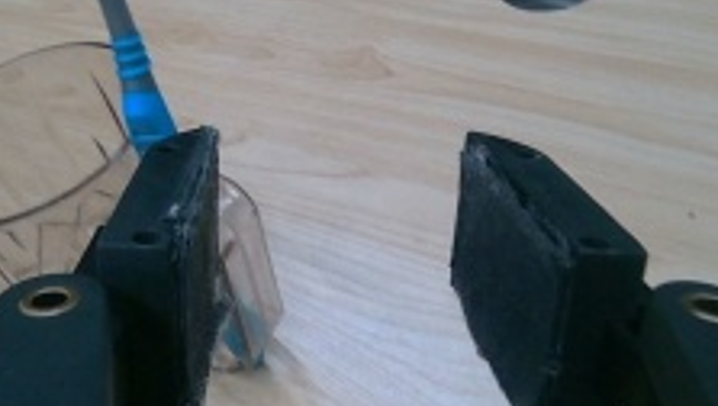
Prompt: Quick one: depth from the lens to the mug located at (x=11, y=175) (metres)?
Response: 0.235m.

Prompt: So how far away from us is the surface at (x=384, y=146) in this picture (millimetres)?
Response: 308mm.

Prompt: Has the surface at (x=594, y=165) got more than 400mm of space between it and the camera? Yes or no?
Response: No.

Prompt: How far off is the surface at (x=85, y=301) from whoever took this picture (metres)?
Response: 0.068m.

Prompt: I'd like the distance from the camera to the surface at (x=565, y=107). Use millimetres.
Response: 307mm.

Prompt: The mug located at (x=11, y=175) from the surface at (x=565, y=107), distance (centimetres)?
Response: 22.3cm.

